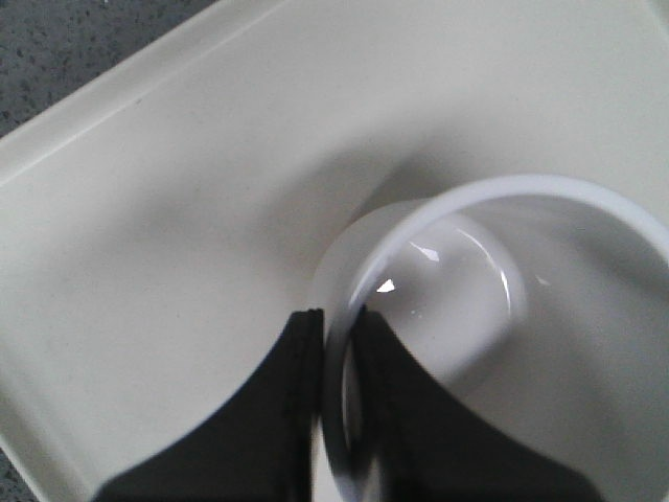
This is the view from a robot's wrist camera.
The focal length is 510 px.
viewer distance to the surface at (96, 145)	19.3cm
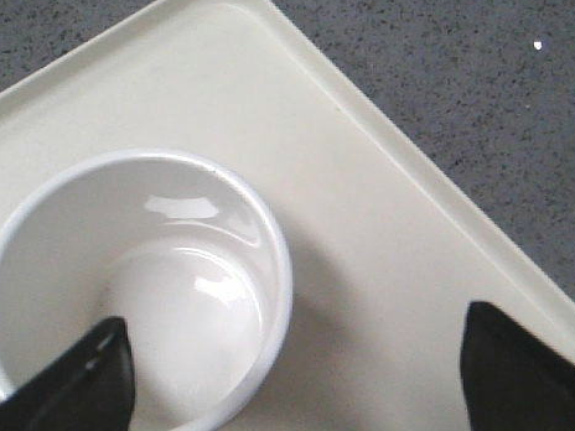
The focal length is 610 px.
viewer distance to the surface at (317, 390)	26.5cm
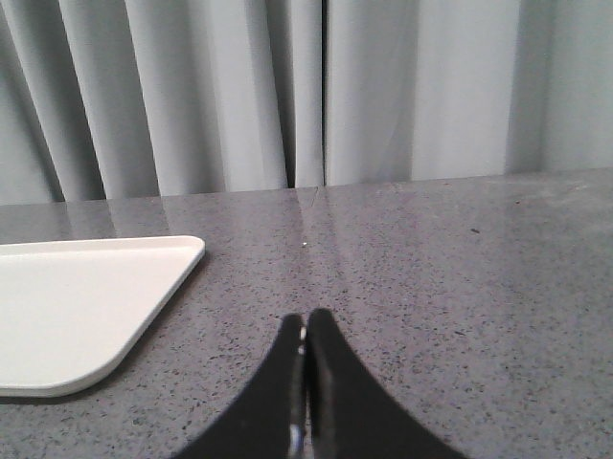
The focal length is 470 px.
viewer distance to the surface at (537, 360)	26.5cm
